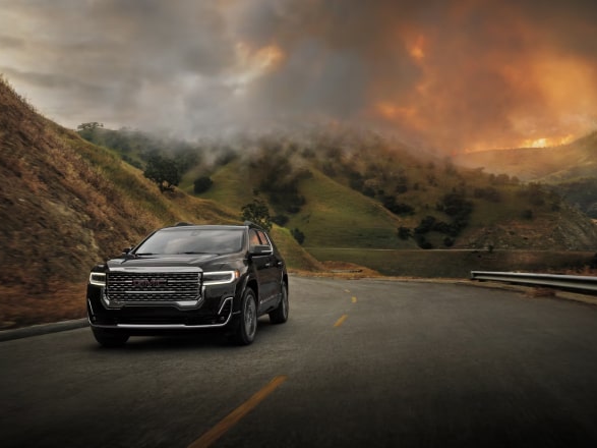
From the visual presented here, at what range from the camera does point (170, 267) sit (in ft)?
27.0

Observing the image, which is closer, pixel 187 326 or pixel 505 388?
pixel 505 388

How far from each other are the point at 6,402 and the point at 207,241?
16.0 ft

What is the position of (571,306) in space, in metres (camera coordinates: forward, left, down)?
(15.06, -7.00, 2.13)

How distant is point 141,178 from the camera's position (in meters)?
64.4

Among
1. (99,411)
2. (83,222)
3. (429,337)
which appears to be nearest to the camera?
(99,411)

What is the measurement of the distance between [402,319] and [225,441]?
29.1 ft

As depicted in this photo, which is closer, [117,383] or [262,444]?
[262,444]

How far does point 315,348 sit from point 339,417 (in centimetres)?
376

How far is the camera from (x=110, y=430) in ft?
14.7

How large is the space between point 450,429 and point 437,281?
26738mm

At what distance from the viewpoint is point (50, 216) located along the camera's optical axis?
65.6 feet

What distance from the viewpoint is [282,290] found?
11949mm

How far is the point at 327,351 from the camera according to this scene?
8252 millimetres

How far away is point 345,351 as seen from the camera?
8.25 metres

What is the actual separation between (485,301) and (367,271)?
2462 inches

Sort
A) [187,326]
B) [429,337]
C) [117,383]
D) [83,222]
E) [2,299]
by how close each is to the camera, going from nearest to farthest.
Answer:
[117,383] → [187,326] → [429,337] → [2,299] → [83,222]

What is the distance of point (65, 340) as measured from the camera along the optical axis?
30.9 feet

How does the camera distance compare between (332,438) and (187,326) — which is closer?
(332,438)

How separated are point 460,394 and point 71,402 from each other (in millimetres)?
3687

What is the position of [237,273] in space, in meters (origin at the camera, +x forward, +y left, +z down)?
(8.73, 0.92, 0.74)

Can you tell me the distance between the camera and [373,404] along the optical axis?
17.2 ft

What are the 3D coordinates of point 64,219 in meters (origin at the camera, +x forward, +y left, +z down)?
(20.94, 8.51, -0.16)
